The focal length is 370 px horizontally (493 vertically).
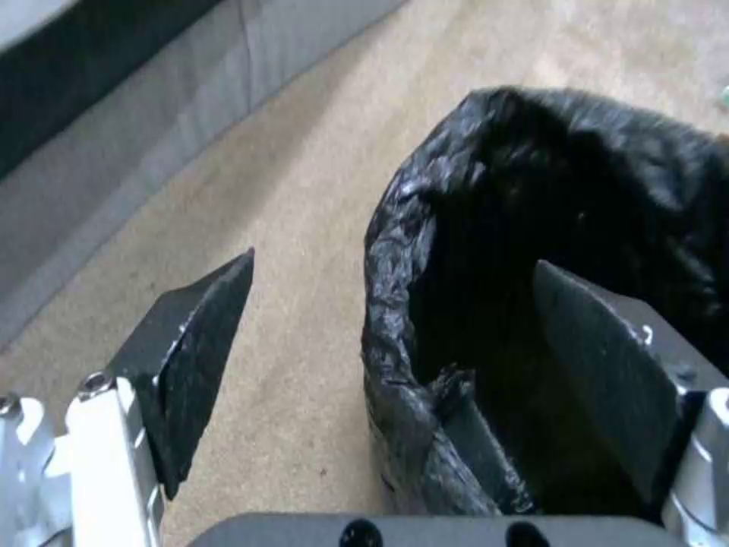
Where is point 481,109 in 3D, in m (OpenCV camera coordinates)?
(0.070, -0.074, 0.223)

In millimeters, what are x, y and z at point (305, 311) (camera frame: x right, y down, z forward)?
(-74, 36, 468)

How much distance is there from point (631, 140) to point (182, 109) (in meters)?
0.519

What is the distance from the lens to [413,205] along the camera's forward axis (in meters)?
0.188

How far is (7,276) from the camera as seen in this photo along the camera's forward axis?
1.295 ft

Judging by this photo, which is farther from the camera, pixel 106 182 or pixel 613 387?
pixel 106 182

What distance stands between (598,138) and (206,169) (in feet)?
1.692

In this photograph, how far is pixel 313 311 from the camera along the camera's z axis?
0.469 m

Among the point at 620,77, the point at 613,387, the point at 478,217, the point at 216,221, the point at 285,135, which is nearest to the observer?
the point at 613,387

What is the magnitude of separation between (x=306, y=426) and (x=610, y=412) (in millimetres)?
360

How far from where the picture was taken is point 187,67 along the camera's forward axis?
0.491 meters

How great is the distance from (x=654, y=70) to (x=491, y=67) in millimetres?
364

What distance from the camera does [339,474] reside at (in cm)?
38.4

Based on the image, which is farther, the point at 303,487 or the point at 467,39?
the point at 467,39

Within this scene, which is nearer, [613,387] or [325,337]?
[613,387]

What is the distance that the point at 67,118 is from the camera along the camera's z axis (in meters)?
0.310

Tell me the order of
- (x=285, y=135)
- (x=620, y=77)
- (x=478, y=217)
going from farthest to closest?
1. (x=620, y=77)
2. (x=285, y=135)
3. (x=478, y=217)

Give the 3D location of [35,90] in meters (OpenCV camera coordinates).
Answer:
(-0.246, -0.102, 0.274)

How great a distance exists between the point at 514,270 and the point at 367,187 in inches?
11.92

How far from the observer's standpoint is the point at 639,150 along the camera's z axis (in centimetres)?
23.2

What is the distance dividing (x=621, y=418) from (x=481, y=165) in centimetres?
17.1

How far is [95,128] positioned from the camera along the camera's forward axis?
0.424 metres

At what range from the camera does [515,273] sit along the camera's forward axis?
0.317 metres
